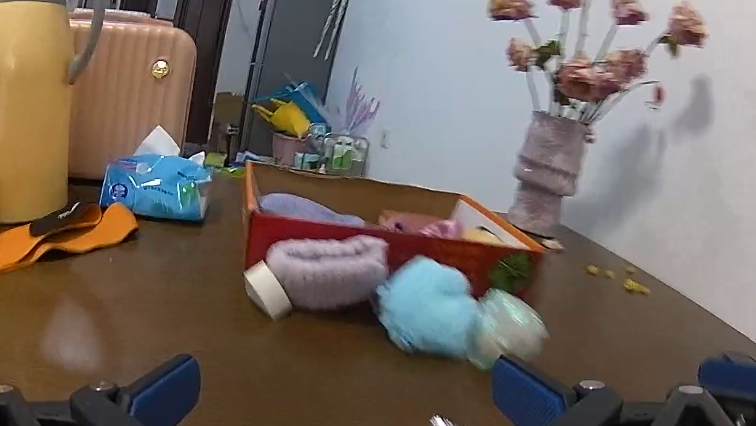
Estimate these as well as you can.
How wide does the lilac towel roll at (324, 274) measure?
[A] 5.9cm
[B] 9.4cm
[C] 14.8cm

[A]

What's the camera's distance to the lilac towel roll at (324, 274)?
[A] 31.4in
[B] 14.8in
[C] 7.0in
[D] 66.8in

[B]

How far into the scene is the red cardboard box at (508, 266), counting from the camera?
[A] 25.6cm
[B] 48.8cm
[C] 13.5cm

[B]

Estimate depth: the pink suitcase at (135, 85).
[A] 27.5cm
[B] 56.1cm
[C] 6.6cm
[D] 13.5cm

[B]

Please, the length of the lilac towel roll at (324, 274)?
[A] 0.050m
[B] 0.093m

[B]

